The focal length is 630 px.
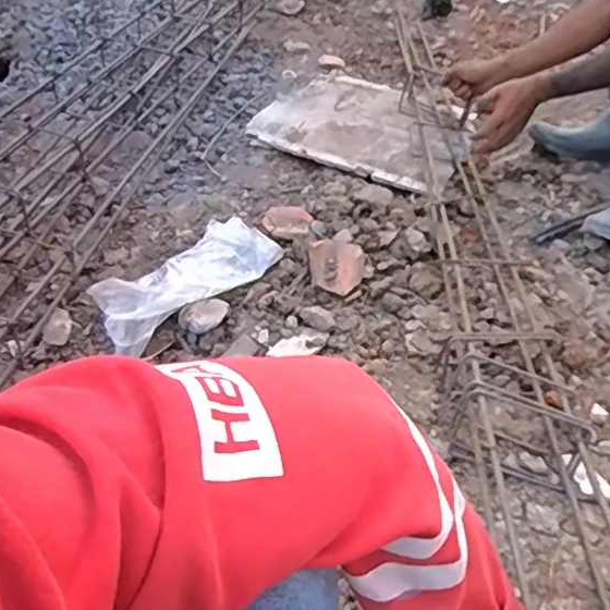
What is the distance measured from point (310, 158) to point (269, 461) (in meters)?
1.15

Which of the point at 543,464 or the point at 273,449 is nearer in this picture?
the point at 273,449

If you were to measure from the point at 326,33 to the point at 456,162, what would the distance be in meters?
0.70

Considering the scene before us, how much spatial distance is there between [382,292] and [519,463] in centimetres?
35.6

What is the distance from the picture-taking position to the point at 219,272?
105.6 centimetres

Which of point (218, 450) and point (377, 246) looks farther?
point (377, 246)

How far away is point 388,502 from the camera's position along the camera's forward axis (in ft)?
0.92

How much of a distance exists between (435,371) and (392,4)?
136.7 centimetres

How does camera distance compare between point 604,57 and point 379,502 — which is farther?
point 604,57

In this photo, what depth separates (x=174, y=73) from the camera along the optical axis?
145.3cm

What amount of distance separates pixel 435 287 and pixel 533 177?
438mm

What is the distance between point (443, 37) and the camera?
177.5 centimetres

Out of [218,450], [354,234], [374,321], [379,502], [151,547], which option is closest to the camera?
[151,547]

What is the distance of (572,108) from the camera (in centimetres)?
155.9

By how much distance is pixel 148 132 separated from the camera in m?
1.35

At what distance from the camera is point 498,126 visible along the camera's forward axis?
1.21 meters

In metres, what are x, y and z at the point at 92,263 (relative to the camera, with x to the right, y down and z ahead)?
(-0.373, -0.074, 1.067)

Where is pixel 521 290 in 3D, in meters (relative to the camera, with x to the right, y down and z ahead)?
(0.336, -0.024, 1.058)

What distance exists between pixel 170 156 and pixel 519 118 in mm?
682

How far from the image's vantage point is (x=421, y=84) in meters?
1.56

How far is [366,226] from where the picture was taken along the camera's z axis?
1186mm

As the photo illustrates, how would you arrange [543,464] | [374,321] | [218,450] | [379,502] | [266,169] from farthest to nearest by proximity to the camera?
1. [266,169]
2. [374,321]
3. [543,464]
4. [379,502]
5. [218,450]

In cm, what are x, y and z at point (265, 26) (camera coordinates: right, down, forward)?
(-11.5, -76.7, 174.8)
